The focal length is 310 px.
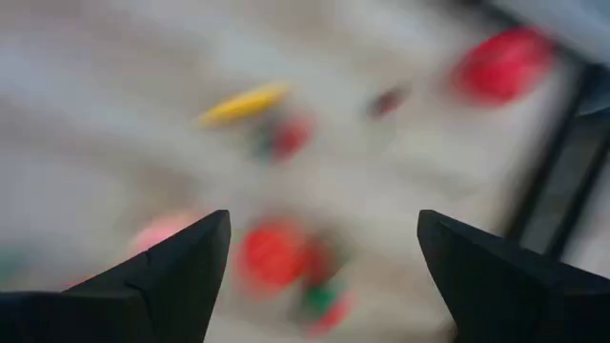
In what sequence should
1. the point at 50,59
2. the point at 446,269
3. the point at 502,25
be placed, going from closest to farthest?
the point at 446,269, the point at 50,59, the point at 502,25

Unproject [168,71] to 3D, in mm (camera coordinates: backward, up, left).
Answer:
(-251, 80, 109)

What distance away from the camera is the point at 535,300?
6.4cm

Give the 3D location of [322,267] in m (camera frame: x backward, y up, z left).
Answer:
(-0.293, -0.091, -0.019)

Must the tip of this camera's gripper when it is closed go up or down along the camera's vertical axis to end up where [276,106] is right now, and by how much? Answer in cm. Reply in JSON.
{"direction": "up", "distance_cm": 7.4}

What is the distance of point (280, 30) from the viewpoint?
10.25 inches

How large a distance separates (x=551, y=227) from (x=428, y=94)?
193 millimetres

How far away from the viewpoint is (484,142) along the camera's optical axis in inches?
11.94

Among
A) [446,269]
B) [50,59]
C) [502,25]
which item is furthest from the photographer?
[502,25]

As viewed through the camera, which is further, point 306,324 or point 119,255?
point 306,324

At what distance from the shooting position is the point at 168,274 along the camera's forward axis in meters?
0.062

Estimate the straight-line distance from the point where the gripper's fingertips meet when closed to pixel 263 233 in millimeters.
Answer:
157

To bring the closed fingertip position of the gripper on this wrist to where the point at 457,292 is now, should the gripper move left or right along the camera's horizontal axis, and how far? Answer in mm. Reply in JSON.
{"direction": "right", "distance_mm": 33}

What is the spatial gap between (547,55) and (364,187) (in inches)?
8.47

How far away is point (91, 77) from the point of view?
0.799 feet

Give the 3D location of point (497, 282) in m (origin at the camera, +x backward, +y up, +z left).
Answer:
(-0.073, -0.027, -0.046)

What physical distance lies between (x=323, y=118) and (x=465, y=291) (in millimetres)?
209

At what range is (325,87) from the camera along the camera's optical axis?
27.3 cm

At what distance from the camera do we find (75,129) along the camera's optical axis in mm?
247

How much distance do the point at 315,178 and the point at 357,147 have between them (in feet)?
0.157

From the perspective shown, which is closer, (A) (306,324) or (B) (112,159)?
(B) (112,159)

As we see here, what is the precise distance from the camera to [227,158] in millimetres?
268

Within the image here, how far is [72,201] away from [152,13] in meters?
0.165

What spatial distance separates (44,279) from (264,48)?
10.54 inches

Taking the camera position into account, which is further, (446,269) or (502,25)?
(502,25)

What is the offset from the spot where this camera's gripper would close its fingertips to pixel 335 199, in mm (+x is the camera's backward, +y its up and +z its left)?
(-179, -8, -20)

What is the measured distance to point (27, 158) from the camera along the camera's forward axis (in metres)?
0.244
